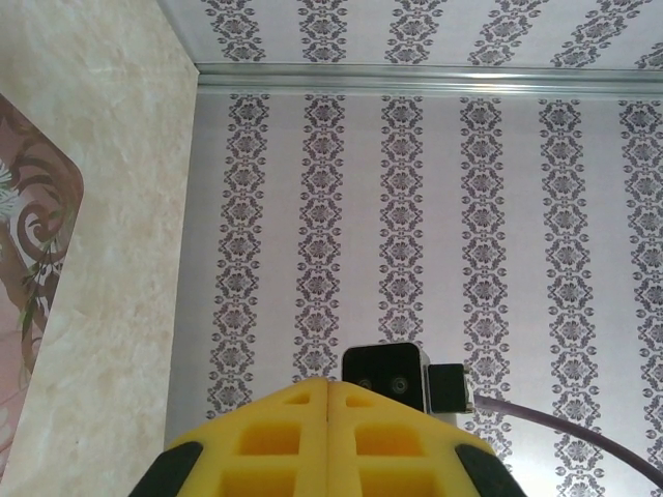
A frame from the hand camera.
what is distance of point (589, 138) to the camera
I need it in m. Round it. About 0.68 m.
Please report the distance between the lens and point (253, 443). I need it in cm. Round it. About 7 cm.
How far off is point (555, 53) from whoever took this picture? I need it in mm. About 639 mm.
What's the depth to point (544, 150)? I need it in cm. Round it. About 68 cm.
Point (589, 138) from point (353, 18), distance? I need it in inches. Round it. About 18 in.
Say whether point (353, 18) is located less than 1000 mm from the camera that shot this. Yes.
